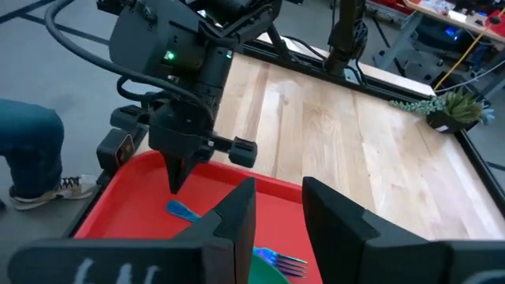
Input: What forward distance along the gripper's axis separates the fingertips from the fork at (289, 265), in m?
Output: 0.164 metres
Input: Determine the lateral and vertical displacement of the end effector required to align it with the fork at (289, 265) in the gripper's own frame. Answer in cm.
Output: 3.8 centimetres to the right / 21.6 centimetres down
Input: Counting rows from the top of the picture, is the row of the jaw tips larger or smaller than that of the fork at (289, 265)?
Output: smaller
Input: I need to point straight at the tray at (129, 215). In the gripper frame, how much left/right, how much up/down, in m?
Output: 0.173 metres to the left / 0.149 metres down
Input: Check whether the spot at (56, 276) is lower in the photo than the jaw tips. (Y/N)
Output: Y
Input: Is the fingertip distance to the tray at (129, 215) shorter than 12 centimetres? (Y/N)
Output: N
